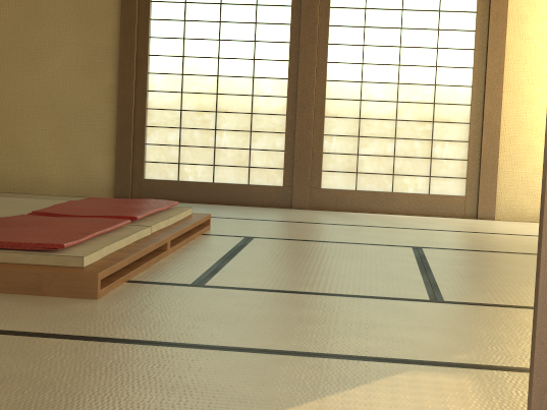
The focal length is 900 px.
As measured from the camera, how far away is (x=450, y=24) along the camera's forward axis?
7.30 m

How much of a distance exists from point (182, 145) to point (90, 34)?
123cm

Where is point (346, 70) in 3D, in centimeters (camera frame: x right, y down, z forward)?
(60, -111, 742)

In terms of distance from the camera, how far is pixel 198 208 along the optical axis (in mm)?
7147

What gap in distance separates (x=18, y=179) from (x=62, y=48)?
1.19 meters

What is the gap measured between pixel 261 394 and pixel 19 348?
0.79 meters

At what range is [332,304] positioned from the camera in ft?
11.6

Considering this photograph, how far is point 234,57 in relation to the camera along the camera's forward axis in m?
7.51

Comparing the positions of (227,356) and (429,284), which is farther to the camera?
(429,284)

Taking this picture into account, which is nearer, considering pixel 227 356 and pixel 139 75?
pixel 227 356

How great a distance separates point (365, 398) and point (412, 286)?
174cm

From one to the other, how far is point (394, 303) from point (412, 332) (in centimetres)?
50

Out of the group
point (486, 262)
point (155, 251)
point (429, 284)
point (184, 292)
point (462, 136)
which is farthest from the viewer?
point (462, 136)

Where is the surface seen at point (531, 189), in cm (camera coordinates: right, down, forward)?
(209, -13, 733)

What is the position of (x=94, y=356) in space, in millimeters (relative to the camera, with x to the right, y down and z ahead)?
(-516, 436, 2615)

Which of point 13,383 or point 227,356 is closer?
point 13,383

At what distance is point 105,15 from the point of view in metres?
7.58

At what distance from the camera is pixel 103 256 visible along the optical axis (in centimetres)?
379

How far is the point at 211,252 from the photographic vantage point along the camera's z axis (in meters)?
4.76

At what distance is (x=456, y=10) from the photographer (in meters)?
7.28

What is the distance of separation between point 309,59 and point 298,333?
4650mm

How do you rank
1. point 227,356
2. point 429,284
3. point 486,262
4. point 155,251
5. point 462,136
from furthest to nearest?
point 462,136 > point 486,262 > point 155,251 > point 429,284 > point 227,356

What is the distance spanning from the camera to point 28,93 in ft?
25.3
